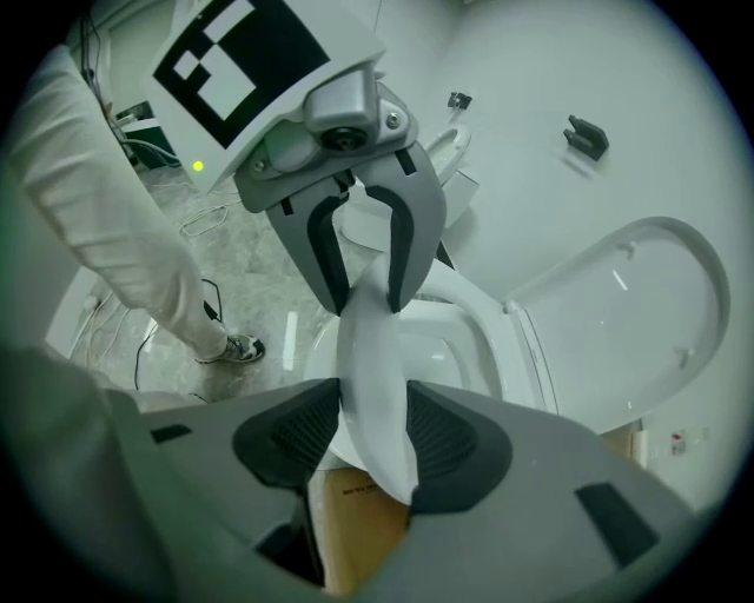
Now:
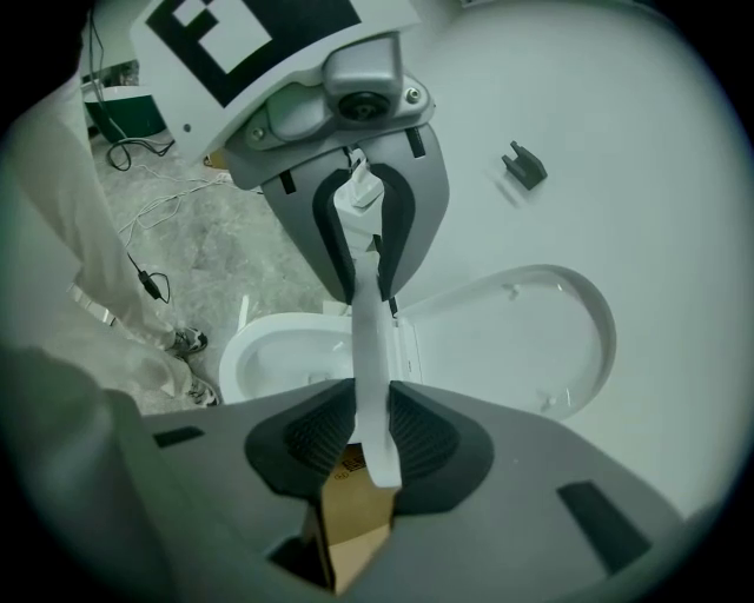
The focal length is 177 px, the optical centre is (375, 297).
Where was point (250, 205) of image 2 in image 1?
hidden
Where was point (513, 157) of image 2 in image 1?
[572, 130]
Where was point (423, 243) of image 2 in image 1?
moved
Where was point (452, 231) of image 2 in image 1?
[526, 213]
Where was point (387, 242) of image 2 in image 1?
moved
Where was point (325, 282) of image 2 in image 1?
moved
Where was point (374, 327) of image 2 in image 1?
moved
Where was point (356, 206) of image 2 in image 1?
hidden
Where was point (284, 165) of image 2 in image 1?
on the gripper
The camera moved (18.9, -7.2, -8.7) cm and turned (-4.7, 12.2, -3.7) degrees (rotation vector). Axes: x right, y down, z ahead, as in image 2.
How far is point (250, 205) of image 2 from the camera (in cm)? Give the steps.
Match in image 1: hidden, so can't triangulate
Depth by eye ≈ 100.0 cm
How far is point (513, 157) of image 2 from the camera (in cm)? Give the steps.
Match in image 1: (572, 130)
Lens distortion: too large to triangulate
Depth by eye ≈ 52.4 cm
